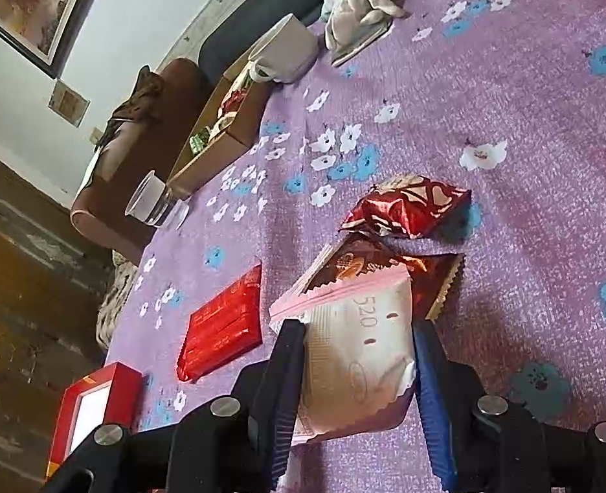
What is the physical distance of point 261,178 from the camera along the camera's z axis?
35.2 cm

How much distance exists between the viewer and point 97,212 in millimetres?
1331

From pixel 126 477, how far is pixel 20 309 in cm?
342.1

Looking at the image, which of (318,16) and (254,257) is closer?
(254,257)

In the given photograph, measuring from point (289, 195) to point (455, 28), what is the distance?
18.7 centimetres

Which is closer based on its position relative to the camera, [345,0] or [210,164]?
[345,0]

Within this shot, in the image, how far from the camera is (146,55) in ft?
6.134

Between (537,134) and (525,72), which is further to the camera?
(525,72)

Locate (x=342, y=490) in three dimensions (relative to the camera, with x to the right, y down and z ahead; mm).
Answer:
(14, 105, 148)

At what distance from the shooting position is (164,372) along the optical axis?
1.142ft

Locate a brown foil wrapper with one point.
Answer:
[378, 265]

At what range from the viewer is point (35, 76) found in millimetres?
2035

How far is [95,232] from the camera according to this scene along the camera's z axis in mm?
1399

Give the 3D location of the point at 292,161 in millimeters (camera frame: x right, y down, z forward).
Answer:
(-9, -73, 341)

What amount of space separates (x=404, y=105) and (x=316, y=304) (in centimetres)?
17.8

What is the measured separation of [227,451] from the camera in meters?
0.075

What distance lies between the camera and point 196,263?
404 mm

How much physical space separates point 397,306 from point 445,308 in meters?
0.045

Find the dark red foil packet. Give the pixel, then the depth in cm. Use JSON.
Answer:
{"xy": [406, 203], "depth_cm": 18.1}
